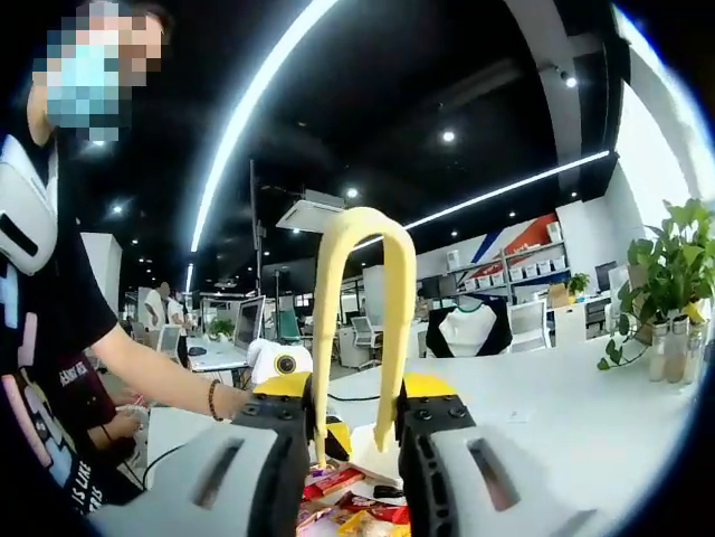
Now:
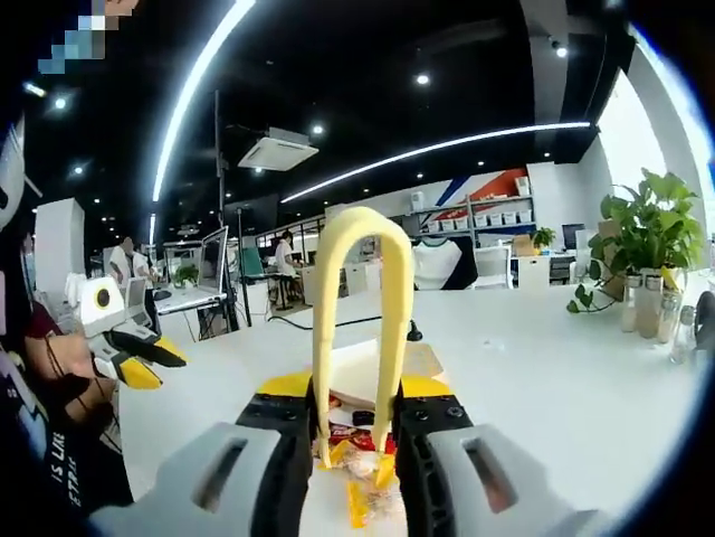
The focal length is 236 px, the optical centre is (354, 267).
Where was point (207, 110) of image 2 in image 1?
[244, 171]
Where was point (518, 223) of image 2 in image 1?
[553, 271]
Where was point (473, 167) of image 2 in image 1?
[505, 219]
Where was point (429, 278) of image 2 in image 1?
[464, 344]
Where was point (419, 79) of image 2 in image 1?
[445, 136]
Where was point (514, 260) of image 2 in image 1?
[550, 312]
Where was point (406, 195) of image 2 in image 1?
[441, 254]
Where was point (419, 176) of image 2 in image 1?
[454, 234]
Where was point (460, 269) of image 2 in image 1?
[495, 334]
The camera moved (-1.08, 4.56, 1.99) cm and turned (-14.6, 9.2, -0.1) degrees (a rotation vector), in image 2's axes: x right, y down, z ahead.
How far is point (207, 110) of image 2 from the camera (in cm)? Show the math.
In image 1: (244, 171)
Lens distortion: too large to triangulate
Depth ≈ 191.9 cm
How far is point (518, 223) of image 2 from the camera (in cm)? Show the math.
In image 1: (553, 271)
Lens distortion: too large to triangulate
Depth ≈ 372.5 cm
